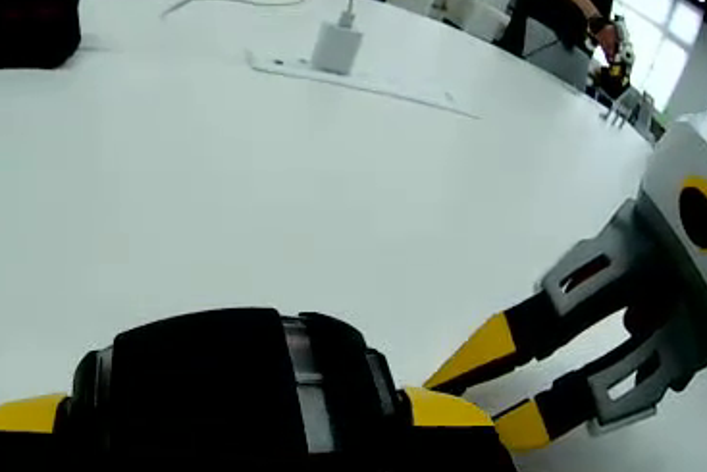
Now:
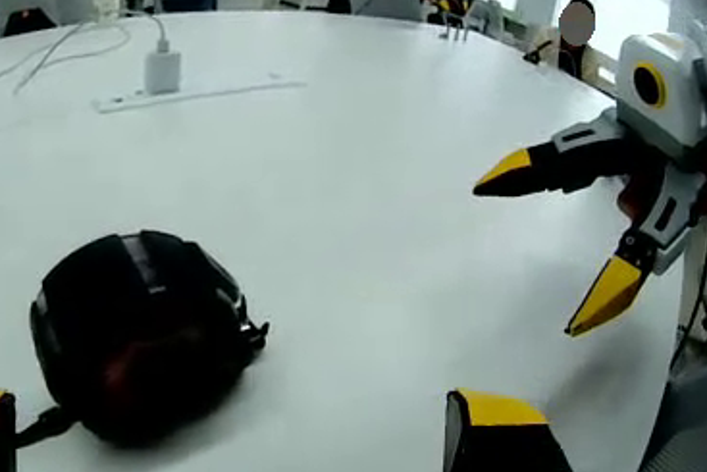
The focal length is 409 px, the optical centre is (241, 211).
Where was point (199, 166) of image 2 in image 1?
[353, 173]
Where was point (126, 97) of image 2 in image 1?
[286, 61]
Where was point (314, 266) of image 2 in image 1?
hidden
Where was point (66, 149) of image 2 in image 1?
[202, 95]
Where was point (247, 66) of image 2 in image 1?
[419, 74]
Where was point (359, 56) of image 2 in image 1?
[527, 106]
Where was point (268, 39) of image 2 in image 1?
[442, 53]
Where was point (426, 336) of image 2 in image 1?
out of view
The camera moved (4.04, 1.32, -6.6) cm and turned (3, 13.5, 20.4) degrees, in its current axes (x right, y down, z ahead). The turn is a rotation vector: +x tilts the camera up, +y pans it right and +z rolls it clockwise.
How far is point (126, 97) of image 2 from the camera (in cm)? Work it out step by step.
In image 1: (286, 61)
Lens distortion: too large to triangulate
Depth by eye ≈ 50.8 cm
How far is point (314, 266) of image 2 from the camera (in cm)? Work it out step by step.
In image 1: hidden, so can't triangulate
Depth by eye ≈ 27.8 cm
